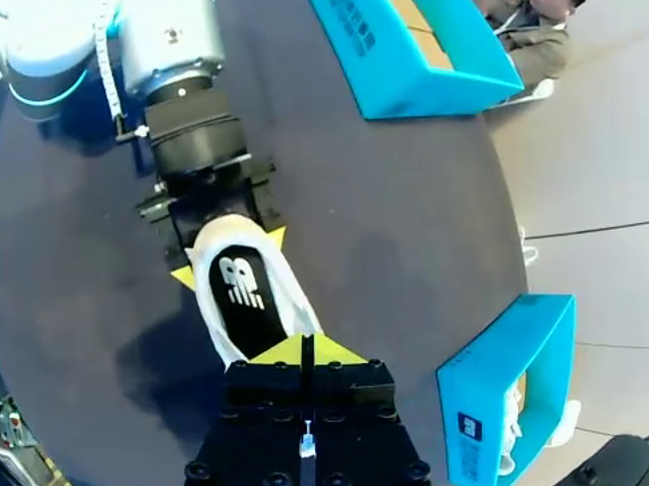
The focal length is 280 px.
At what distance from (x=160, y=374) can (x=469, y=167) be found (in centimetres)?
58.1

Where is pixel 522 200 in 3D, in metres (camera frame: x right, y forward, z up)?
(1.201, 1.378, 0.236)

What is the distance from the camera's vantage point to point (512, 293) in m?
0.50

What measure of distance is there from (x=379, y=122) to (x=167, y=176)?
1.076ft

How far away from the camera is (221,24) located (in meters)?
0.31

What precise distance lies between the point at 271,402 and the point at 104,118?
36.9 centimetres

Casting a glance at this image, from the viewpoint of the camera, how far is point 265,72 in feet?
1.08

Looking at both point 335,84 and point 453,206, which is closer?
point 335,84

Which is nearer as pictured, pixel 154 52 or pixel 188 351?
pixel 154 52

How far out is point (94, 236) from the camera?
23.9 cm

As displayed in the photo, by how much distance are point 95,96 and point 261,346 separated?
14.86 inches

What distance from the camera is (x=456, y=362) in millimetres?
402

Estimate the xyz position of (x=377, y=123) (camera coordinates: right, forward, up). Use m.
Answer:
(0.081, 0.390, 0.178)

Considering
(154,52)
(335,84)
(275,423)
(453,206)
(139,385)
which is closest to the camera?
(275,423)

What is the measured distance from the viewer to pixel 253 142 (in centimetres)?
31.8

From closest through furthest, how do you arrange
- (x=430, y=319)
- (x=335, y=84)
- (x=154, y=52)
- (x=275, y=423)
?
(x=275, y=423) → (x=154, y=52) → (x=335, y=84) → (x=430, y=319)

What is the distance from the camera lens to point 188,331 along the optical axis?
277 millimetres

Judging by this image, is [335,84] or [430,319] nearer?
[335,84]

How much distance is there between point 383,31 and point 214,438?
0.40m

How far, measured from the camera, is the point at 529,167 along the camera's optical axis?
1.24 meters

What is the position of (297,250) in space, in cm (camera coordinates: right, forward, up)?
(-3.2, 33.1, -0.9)

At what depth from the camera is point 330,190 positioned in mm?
353

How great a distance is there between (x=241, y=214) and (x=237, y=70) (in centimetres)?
20.1
